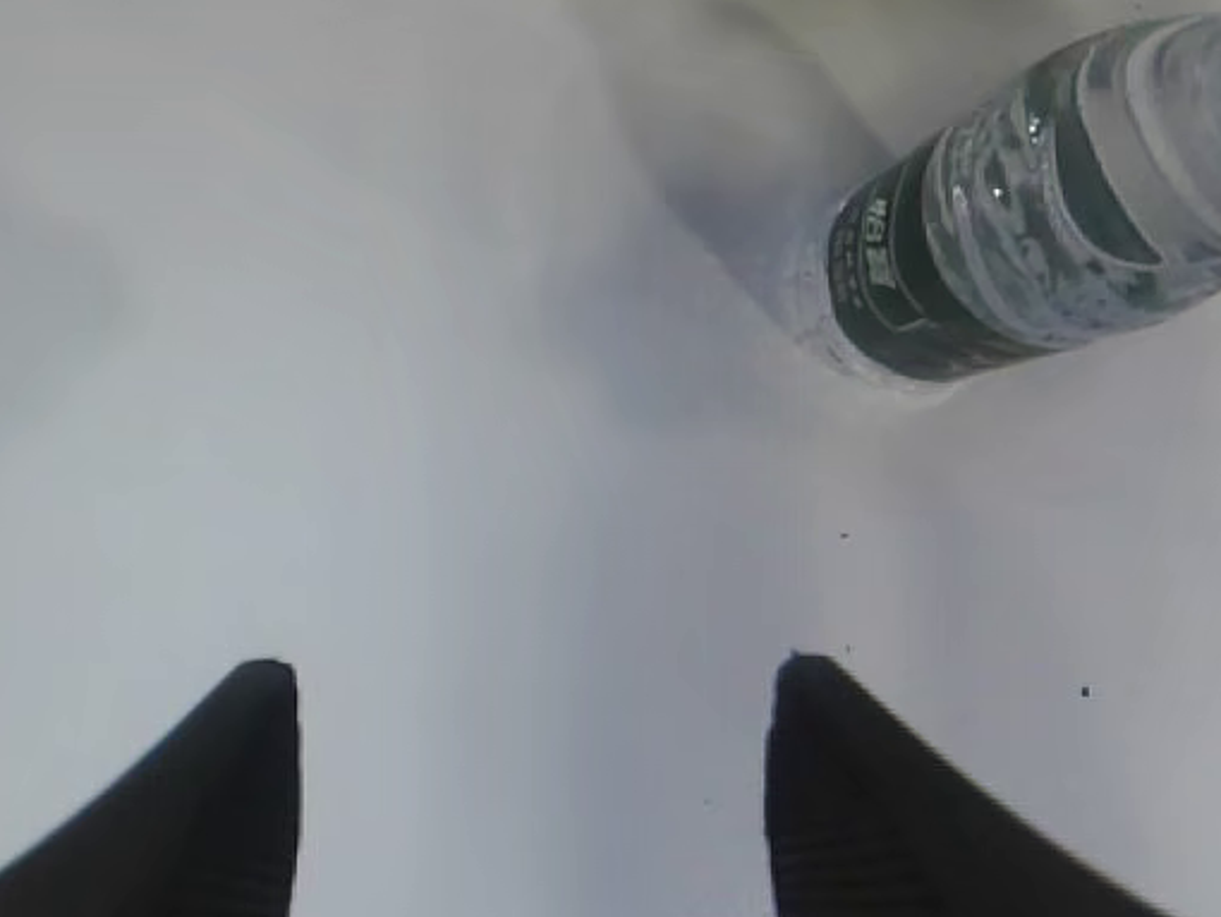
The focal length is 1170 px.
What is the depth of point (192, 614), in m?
0.311
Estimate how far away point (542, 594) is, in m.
0.325
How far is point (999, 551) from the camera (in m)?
0.345
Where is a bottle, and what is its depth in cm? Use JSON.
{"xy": [1104, 195], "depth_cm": 21.9}
